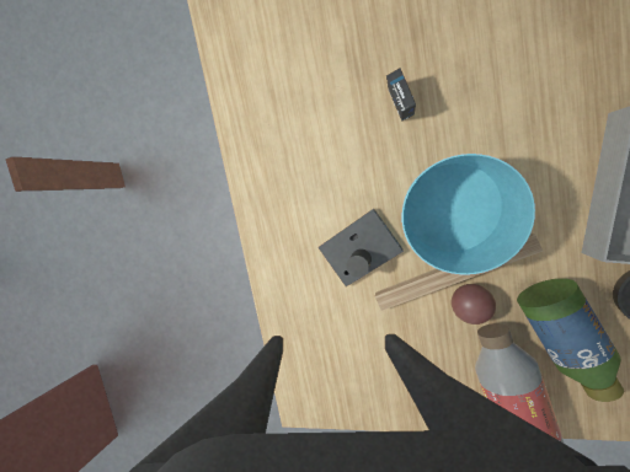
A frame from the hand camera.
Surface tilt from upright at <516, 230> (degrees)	1°
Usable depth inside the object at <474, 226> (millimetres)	72 mm
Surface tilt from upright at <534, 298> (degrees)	0°
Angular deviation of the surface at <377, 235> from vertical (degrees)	90°
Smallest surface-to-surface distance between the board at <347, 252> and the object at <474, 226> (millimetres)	19 mm
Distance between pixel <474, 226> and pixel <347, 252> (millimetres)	139 mm
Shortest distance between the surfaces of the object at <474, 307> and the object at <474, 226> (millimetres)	32 mm
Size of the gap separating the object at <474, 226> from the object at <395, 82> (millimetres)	57 mm
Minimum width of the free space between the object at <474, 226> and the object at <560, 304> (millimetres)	64 mm
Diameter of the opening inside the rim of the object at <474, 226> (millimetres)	101 mm
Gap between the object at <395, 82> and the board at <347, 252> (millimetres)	99 mm
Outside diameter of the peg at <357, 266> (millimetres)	24 mm
